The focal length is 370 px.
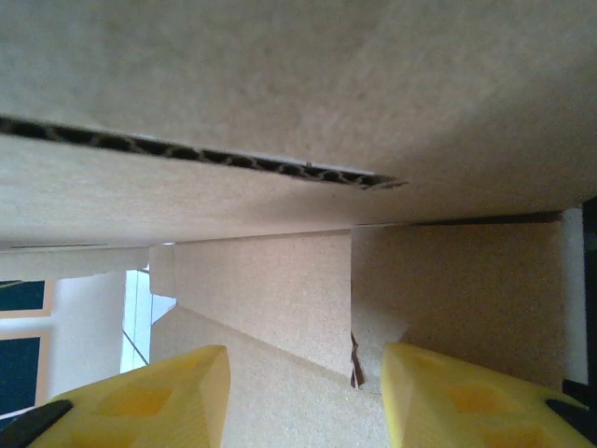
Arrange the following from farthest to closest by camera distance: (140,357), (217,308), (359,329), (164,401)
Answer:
(140,357)
(217,308)
(359,329)
(164,401)

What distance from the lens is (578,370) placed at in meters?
0.069

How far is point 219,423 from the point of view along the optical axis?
0.086 metres

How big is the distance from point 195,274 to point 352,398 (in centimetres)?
17.6

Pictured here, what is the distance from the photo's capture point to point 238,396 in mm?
200

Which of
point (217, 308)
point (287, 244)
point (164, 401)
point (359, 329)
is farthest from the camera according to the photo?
point (217, 308)

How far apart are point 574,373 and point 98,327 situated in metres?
0.666

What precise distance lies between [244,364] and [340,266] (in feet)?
0.314

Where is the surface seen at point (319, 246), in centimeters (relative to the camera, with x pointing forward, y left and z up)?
(14.3, -0.8, -0.7)

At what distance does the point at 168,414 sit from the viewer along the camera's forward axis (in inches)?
2.38

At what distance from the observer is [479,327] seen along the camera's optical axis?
8.5 cm

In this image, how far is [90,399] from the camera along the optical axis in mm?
65

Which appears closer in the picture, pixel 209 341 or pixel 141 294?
pixel 209 341

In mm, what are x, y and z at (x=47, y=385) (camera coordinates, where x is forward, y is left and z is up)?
(566, 390, -244)

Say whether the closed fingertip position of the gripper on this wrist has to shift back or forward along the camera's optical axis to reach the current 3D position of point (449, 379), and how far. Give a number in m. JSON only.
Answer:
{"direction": "back", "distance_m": 0.022}

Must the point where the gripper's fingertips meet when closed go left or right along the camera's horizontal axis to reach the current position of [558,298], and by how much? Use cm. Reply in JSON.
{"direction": "right", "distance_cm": 5.0}

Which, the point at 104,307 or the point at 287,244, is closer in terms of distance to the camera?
the point at 287,244

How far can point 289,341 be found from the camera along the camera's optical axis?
15.8cm

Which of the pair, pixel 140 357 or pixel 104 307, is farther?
pixel 104 307

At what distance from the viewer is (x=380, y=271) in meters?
0.112

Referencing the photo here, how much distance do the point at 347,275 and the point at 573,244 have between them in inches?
2.76

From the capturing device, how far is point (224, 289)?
22.3 centimetres

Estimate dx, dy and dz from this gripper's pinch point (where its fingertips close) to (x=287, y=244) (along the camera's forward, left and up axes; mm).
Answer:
(69, 7, 27)

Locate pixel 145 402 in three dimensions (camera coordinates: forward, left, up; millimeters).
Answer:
(72, 30, -34)

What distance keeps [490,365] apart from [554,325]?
0.056 ft

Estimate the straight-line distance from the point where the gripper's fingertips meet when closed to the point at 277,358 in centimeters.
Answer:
7.9

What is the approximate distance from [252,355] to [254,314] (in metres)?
0.021
